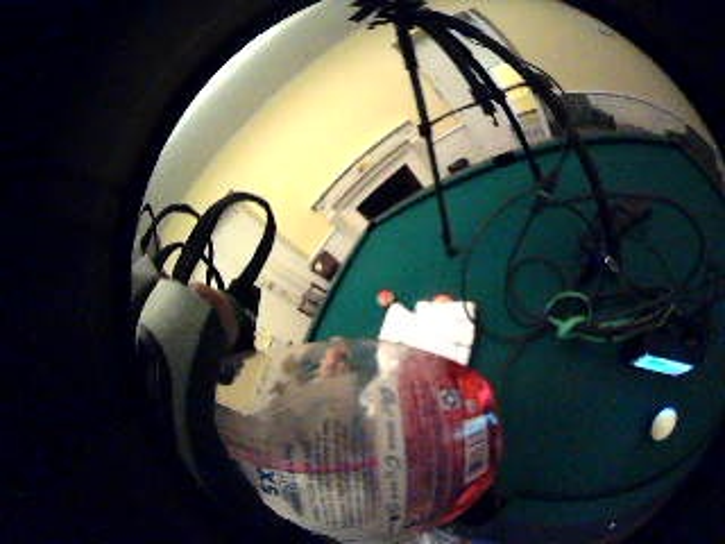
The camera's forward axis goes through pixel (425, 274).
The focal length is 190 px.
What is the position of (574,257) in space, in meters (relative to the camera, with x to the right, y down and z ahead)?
(0.327, -0.037, 0.319)

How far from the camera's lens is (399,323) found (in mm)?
520

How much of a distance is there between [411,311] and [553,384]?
423 mm

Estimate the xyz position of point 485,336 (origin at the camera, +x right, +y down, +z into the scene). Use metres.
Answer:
(0.126, 0.129, 0.357)

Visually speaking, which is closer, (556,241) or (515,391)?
(515,391)

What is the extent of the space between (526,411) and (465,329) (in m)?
0.19

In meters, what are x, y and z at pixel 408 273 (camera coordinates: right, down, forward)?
(-0.060, -0.004, 0.693)

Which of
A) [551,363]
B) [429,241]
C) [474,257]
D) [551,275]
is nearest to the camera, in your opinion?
[551,363]

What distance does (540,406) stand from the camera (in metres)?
0.21

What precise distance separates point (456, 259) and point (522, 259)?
20.9cm

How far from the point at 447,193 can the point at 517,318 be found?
80.4 centimetres

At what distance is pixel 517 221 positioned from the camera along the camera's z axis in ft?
1.64

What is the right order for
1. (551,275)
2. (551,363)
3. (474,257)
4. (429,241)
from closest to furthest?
(551,363), (551,275), (474,257), (429,241)

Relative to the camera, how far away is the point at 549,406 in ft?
0.65

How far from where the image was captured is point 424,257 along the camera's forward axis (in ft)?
2.27

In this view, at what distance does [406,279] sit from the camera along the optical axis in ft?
2.21

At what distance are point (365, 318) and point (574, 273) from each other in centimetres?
68.6

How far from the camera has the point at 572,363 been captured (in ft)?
0.71

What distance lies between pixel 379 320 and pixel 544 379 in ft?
1.74

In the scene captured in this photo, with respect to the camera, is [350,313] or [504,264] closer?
[504,264]

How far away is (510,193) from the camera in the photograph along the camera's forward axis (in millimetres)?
600

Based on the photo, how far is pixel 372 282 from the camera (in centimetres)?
84.0
